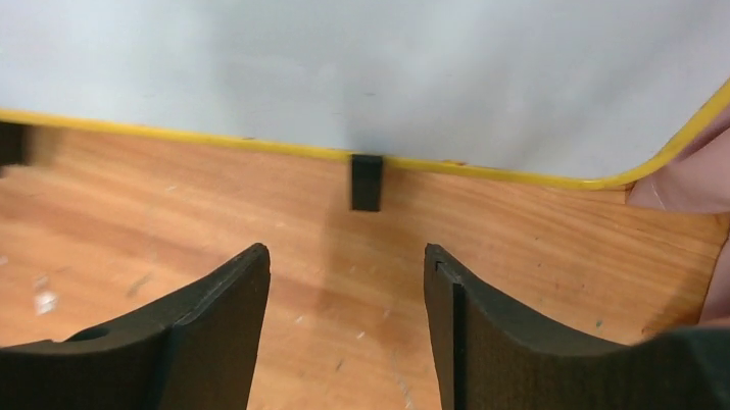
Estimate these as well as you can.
Input: What's the fingertip-to-target distance if the target is the whiteboard at (x=525, y=62)? Round it.
Output: About 8 centimetres straight-line.
